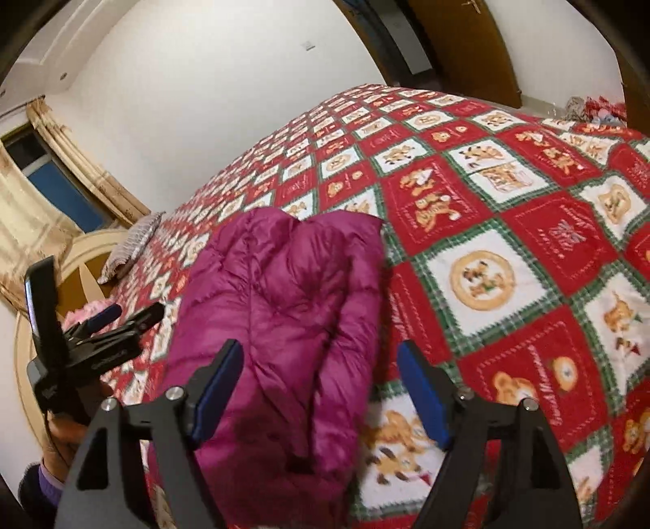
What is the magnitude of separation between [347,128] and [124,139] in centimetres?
216.2

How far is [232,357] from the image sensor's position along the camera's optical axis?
0.331 ft

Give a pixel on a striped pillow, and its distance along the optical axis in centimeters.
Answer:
(130, 246), 121.1 centimeters

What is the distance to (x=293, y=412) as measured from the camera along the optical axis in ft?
0.421

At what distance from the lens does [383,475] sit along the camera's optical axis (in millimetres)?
114

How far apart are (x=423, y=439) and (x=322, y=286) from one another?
0.397 feet

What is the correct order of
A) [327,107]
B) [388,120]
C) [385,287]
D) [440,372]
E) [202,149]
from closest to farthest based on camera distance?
[440,372] < [385,287] < [388,120] < [327,107] < [202,149]

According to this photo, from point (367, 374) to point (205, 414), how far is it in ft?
0.325

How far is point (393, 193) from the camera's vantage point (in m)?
0.275

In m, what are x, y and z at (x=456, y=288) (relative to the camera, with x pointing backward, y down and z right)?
(-0.165, 0.007, 0.102)

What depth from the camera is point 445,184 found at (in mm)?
235

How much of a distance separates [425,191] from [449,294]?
0.444 feet

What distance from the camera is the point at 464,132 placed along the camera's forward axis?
0.279m

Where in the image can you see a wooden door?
(479,36)

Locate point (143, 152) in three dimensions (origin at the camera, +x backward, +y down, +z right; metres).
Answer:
(-1.582, -1.098, -1.530)

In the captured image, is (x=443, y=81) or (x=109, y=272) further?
(x=443, y=81)

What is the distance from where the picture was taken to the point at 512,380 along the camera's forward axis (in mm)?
107

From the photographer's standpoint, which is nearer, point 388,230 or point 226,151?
point 388,230

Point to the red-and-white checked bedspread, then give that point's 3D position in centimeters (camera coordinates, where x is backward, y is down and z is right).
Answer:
[507, 227], at (-16.3, -4.3, 15.9)

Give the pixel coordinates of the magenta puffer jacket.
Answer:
(293,309)

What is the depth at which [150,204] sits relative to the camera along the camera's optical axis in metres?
1.788
